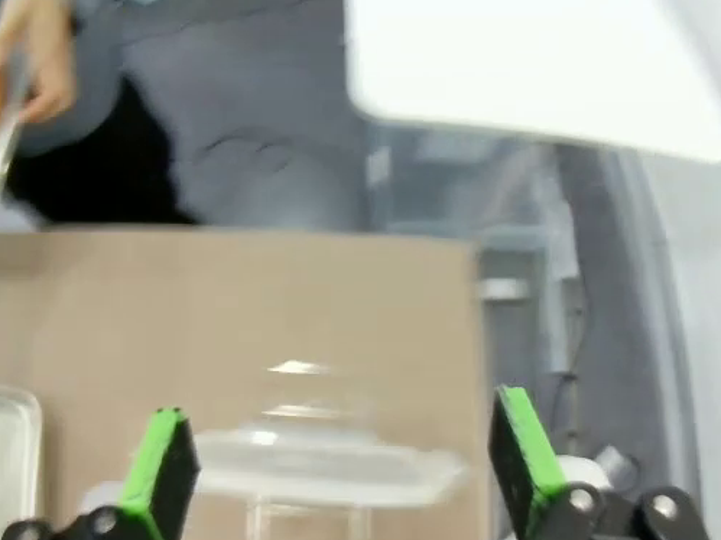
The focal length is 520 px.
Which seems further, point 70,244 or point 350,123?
point 350,123

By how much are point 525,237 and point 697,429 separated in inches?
34.75

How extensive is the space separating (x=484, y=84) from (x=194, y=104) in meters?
1.36

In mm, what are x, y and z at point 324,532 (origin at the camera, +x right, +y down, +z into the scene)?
(-33, 236, 432)

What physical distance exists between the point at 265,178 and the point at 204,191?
20.0cm

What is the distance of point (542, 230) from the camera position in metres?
1.77

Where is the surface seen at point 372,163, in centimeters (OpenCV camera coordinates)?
(3.8, -35.1, 171.0)

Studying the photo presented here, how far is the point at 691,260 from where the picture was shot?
1.45 metres

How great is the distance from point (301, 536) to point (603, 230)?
5.703 feet

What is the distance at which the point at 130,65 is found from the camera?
1848 mm

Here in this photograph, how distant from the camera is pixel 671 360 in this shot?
1519 mm

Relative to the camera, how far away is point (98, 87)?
616mm

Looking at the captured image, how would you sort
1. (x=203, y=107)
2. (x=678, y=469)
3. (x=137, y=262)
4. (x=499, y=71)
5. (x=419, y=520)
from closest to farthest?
(x=419, y=520), (x=137, y=262), (x=499, y=71), (x=678, y=469), (x=203, y=107)

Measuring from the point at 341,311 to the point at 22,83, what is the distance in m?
0.41

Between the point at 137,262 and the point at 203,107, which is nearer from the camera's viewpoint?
the point at 137,262

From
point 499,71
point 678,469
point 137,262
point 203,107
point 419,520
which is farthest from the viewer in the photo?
point 203,107

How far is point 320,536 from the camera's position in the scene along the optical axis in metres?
0.43

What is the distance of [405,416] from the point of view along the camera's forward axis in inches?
18.99

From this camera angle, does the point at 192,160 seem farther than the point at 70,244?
Yes

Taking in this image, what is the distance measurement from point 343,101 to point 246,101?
0.35m

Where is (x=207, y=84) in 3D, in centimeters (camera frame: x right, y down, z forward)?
(-56.7, -69.4, 181.5)

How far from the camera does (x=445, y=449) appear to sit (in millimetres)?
472

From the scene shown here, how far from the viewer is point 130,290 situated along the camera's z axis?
1.679ft
